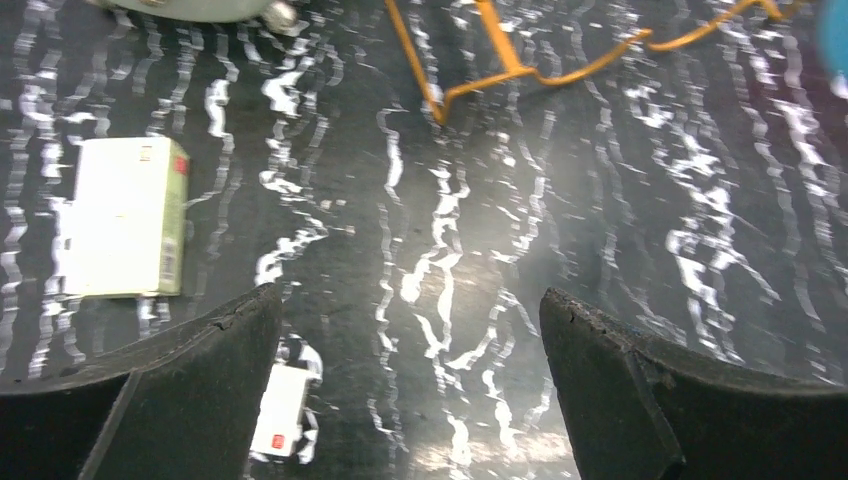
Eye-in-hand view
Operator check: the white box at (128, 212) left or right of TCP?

left

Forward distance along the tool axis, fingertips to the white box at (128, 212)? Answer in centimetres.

12.1

